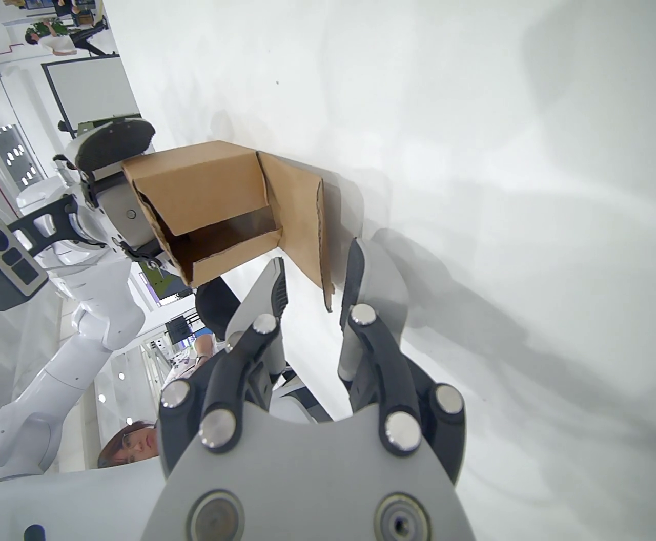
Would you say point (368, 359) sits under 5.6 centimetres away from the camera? nope
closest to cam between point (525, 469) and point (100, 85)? point (525, 469)
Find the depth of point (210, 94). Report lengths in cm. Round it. 18 centimetres
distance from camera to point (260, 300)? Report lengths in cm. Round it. 10 centimetres
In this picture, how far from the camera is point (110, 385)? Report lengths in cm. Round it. 416 centimetres
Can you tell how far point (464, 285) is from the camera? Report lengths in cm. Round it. 8 centimetres
